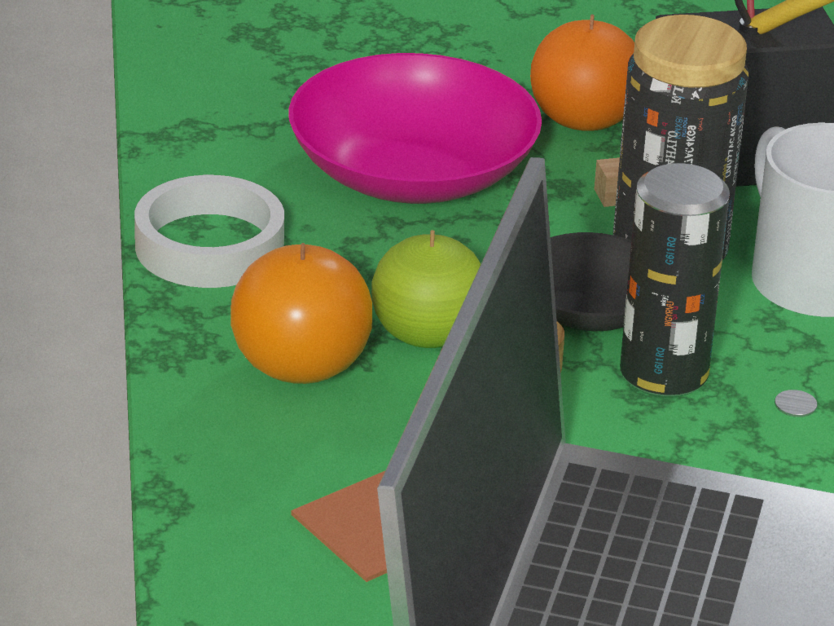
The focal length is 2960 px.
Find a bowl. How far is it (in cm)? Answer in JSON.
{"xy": [414, 125], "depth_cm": 198.0}
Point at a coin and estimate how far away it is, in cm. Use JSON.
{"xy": [796, 403], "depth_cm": 174.0}
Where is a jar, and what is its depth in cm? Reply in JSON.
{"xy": [682, 106], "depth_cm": 177.5}
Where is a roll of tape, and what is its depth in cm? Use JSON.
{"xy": [206, 201], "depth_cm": 188.5}
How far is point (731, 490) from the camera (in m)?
1.65
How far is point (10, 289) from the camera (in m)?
3.21
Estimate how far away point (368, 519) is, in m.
1.63
